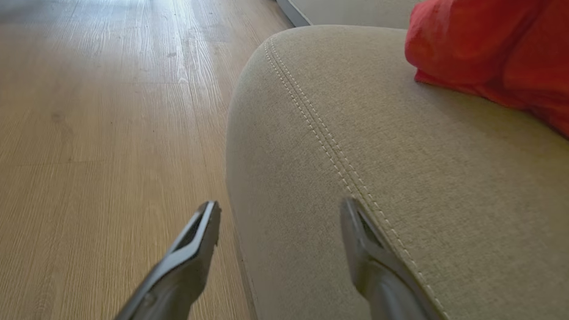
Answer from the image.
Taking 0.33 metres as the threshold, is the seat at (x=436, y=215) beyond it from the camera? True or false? false
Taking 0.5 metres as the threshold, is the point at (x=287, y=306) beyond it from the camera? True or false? false
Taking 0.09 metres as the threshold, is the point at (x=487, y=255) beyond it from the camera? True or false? true
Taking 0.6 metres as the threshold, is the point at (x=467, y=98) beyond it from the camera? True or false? false
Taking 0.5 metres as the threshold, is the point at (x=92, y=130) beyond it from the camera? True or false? true
